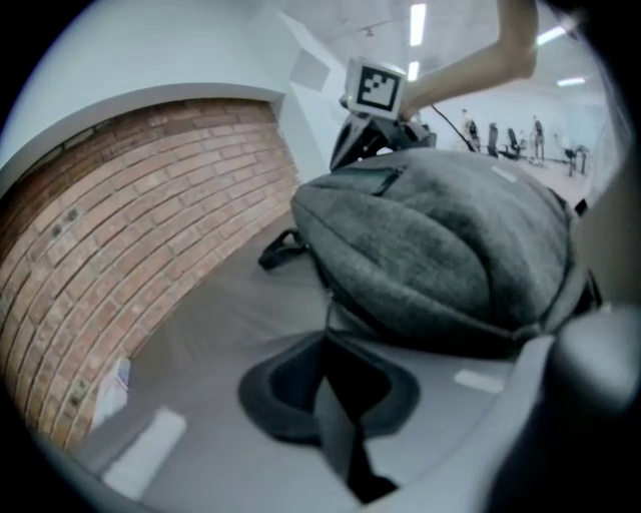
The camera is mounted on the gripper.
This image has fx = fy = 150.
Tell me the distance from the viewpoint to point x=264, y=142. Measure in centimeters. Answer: Its depth is about 67.0 centimeters.
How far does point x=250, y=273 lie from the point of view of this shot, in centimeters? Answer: Maybe 34.6 centimeters.
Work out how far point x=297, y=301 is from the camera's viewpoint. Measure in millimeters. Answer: 213 millimeters.
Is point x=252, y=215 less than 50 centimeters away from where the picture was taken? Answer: No.
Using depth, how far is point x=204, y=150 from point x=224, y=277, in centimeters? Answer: Best guess: 51.1 centimeters.
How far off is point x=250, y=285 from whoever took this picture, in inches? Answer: Around 11.8 inches.
